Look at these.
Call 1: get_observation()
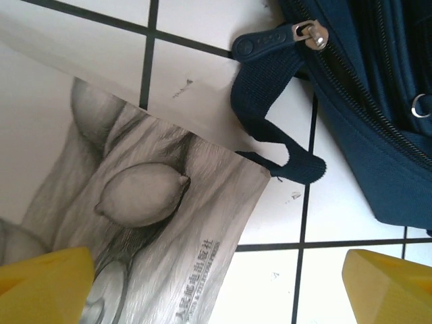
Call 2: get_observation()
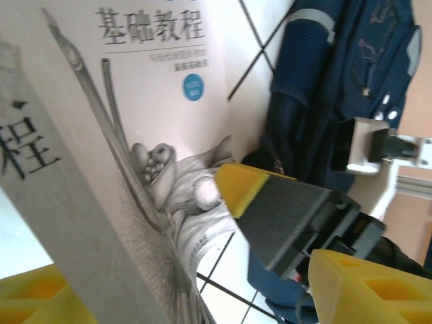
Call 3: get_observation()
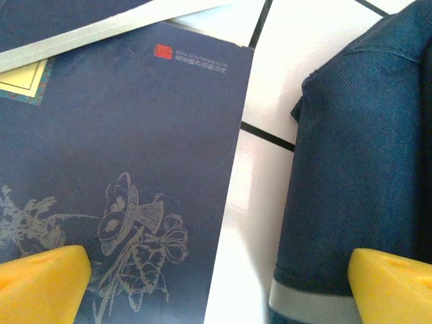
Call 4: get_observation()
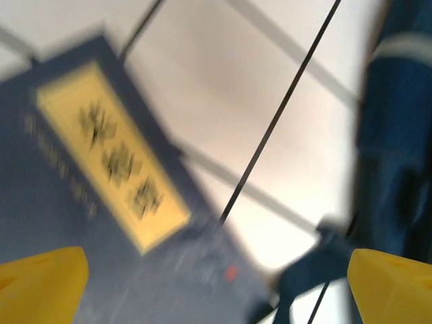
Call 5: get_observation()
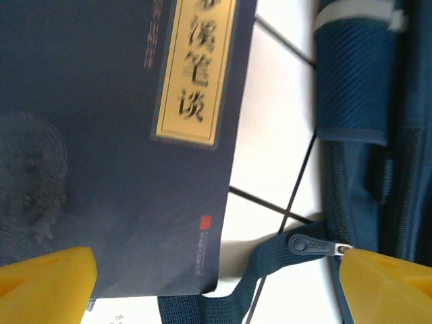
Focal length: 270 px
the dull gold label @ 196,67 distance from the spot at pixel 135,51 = 3.0 cm.
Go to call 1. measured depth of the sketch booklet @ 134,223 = 11.0 cm.
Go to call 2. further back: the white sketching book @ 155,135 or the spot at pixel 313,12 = The spot at pixel 313,12.
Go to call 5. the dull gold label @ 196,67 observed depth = 13.3 cm.
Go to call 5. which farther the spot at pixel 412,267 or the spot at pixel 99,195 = The spot at pixel 99,195.
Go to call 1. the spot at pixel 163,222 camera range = 11.3 cm.
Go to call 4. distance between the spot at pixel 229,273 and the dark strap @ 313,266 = 6.4 cm.
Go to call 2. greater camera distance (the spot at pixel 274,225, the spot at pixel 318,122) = The spot at pixel 318,122.
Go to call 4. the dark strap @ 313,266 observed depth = 18.8 cm.
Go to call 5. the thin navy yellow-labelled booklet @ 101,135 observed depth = 11.7 cm.
